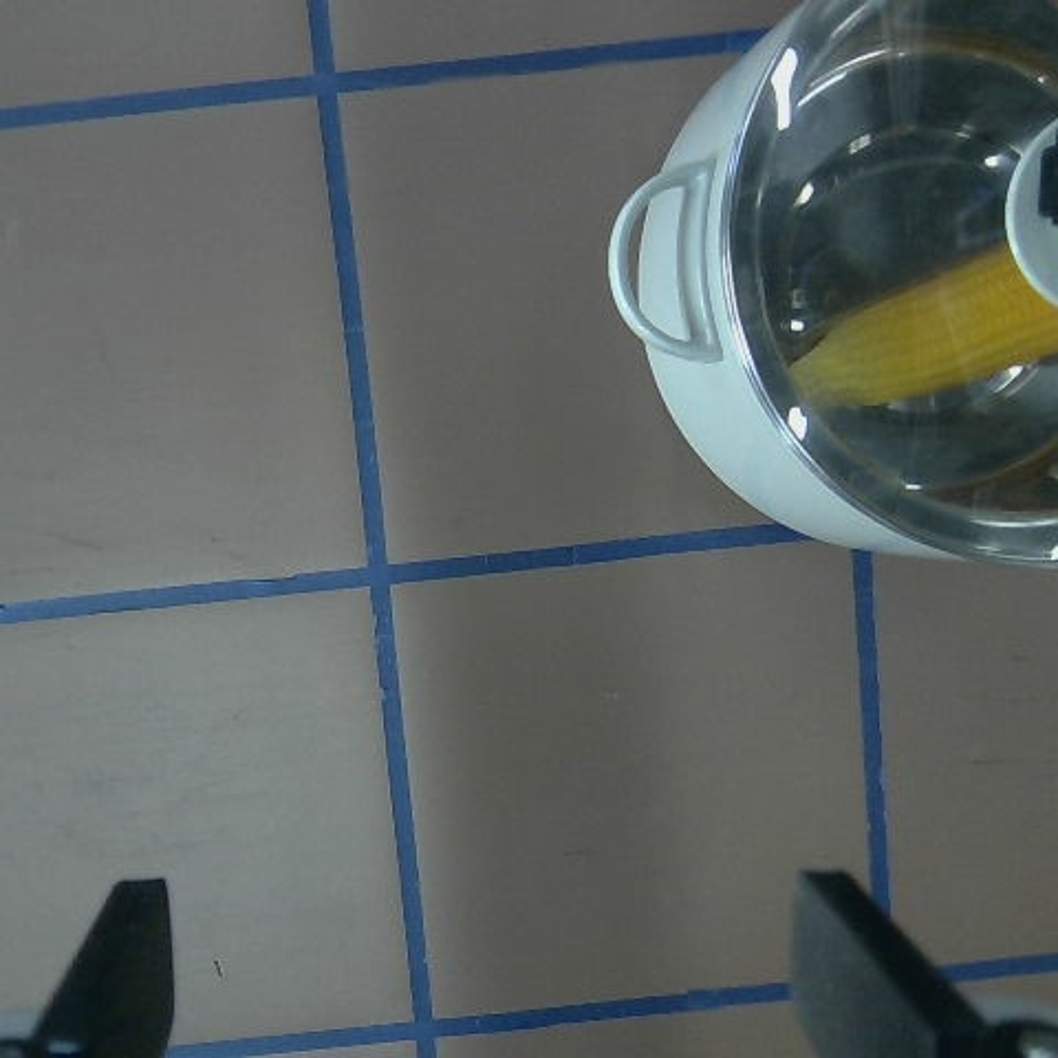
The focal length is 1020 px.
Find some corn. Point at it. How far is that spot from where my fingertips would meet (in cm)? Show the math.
Where the fingertips would meet: at (472, 898), depth ≈ 16.0 cm
Corn: at (973, 320), depth ≈ 40.8 cm
Forward = object depth − fingertip depth = 40.8 − 16.0 = 24.8 cm
Right of the fingertips ≈ 21.9 cm
Down from the fingertips ≈ -14.1 cm
Distance = √(forward² + right² + down²) = √(24.8² + 21.9² + (-14.1)²) = 36.0 cm
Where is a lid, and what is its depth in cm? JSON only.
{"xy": [909, 232], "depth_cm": 44.9}
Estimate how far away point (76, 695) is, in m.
0.512
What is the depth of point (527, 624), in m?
0.509
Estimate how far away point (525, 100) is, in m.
0.487
